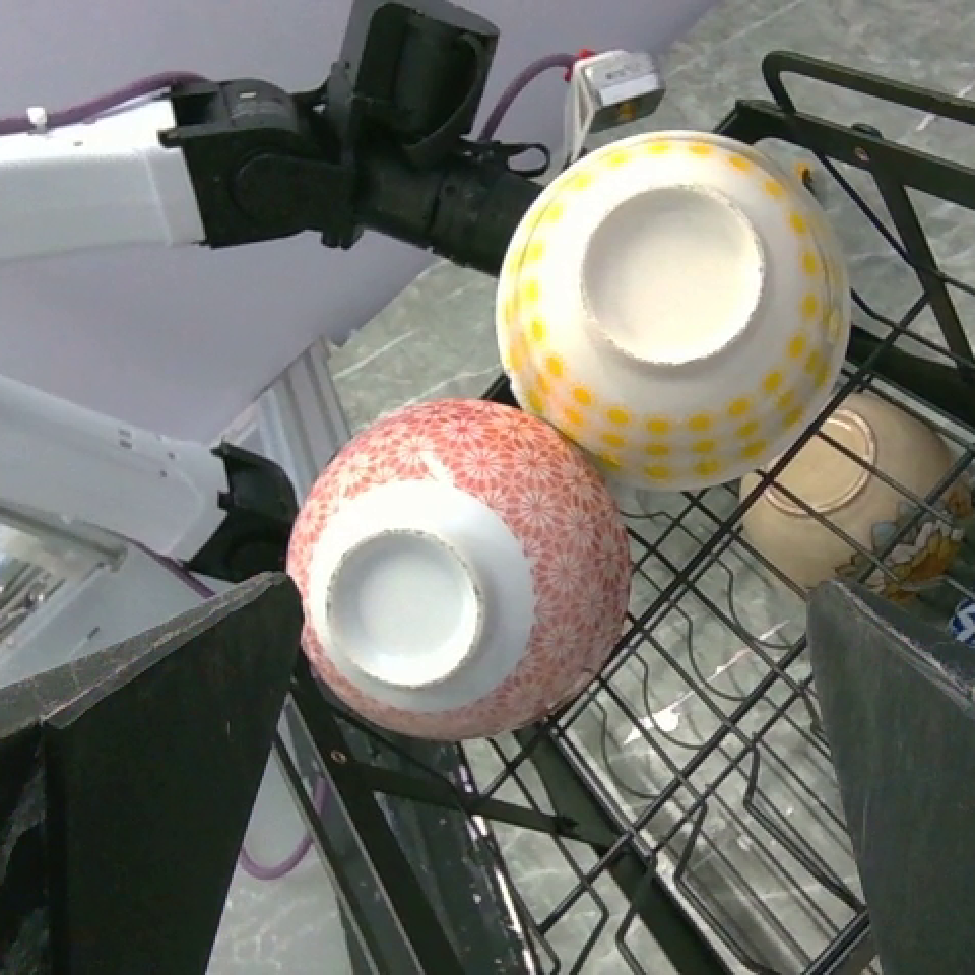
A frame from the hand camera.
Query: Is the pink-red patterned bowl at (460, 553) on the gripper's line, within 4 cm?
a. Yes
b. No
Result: b.
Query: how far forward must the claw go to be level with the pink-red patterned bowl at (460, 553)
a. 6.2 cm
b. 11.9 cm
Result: a.
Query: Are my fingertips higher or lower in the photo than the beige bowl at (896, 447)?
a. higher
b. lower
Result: b.
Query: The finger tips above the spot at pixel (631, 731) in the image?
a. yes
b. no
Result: a.
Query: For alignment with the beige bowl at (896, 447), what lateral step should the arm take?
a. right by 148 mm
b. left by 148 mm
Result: a.
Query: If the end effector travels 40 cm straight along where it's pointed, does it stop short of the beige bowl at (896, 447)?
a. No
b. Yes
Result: a.
